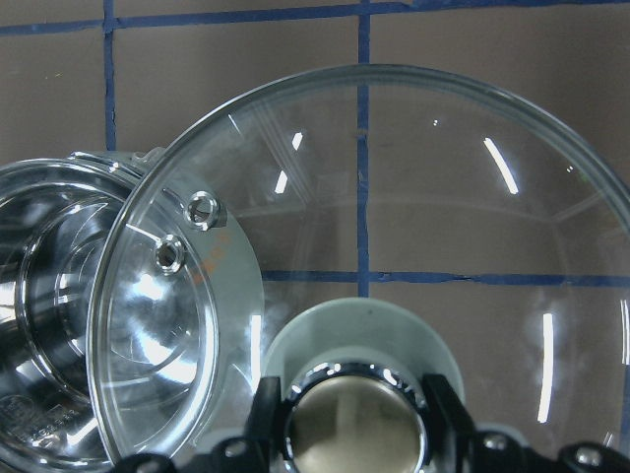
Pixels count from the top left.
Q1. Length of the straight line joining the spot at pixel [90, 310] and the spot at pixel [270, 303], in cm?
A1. 23.7 centimeters

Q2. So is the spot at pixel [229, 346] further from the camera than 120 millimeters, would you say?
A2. Yes

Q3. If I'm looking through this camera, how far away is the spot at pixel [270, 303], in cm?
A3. 42.9 centimeters

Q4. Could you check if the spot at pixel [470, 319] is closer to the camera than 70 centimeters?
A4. Yes

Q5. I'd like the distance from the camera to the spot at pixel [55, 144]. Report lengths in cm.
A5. 44.8 centimeters

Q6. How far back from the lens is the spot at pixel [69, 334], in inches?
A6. 16.5 inches

